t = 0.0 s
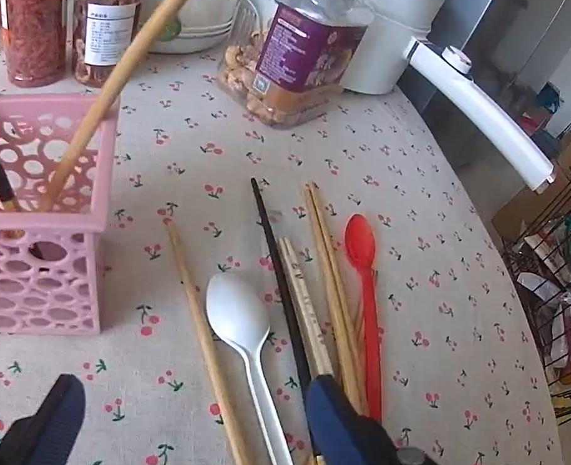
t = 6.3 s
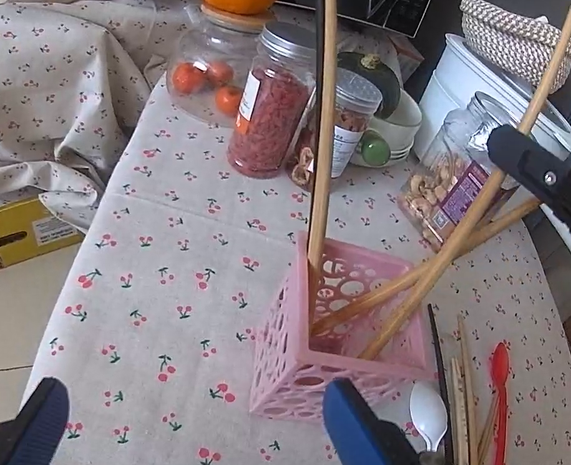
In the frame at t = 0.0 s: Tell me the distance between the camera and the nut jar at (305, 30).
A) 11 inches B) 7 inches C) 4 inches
A) 11 inches
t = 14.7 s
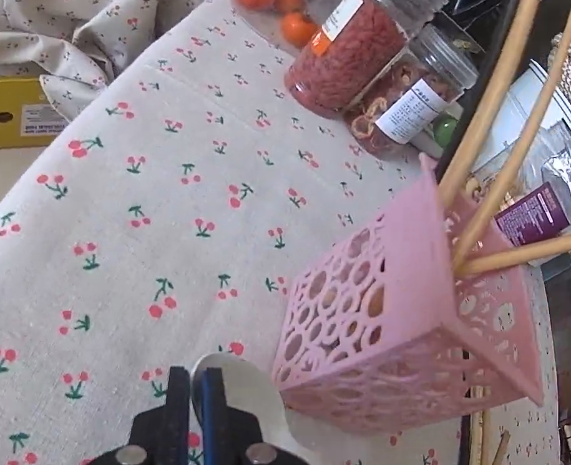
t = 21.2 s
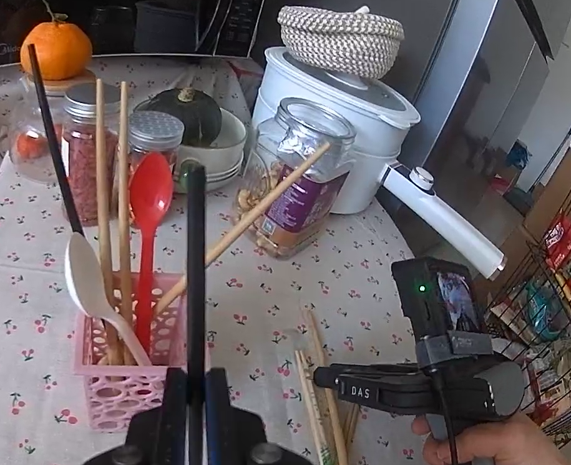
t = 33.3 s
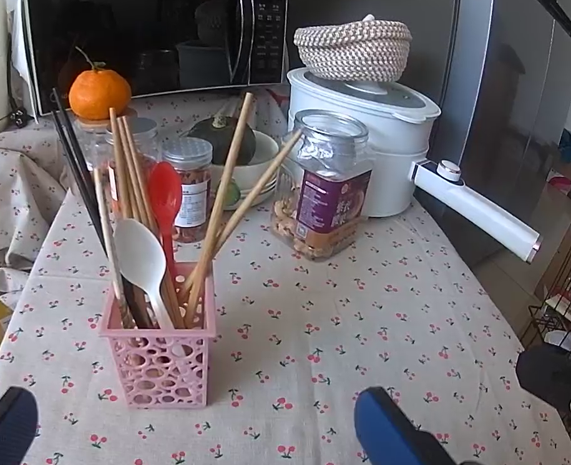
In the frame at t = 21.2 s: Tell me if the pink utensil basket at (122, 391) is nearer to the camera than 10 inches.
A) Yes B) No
A) Yes
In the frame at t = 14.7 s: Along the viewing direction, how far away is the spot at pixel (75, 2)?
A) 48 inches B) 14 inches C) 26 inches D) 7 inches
B) 14 inches
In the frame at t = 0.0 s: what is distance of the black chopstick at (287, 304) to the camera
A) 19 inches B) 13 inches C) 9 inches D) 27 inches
C) 9 inches
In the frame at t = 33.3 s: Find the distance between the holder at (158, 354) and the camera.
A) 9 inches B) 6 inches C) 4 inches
A) 9 inches
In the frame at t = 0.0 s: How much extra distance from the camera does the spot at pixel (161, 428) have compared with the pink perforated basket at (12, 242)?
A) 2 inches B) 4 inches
A) 2 inches
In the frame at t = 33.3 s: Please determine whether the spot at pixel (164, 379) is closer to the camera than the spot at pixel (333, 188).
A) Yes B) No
A) Yes
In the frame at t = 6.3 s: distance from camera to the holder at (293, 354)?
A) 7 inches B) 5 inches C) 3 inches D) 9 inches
A) 7 inches
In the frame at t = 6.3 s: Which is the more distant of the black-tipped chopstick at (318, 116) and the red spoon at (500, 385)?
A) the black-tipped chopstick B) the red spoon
B) the red spoon
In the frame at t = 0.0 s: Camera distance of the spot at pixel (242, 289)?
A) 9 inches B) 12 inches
A) 9 inches
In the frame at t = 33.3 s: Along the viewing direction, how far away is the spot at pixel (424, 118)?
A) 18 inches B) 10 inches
A) 18 inches
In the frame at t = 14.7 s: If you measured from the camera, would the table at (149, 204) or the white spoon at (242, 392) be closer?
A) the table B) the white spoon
B) the white spoon
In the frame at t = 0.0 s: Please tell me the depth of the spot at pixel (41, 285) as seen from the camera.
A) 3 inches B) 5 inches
B) 5 inches
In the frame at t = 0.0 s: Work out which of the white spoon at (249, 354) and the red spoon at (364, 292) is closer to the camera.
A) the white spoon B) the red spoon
A) the white spoon
